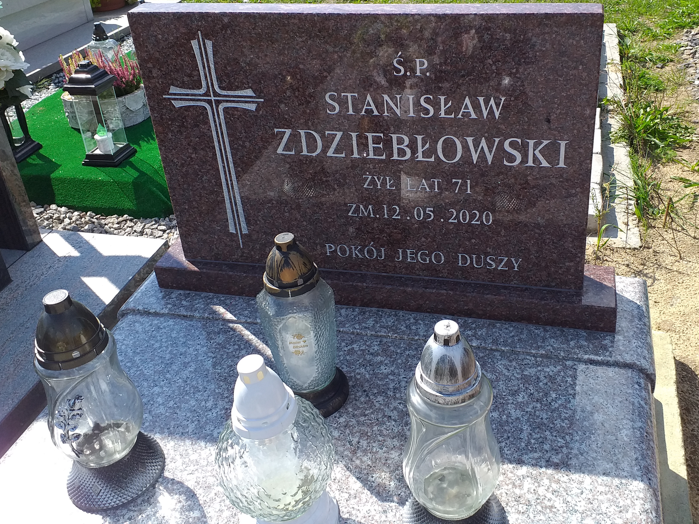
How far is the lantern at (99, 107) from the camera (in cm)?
218.3
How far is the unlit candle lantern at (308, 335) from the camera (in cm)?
117.7
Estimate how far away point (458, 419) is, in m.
0.860
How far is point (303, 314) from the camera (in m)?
1.107
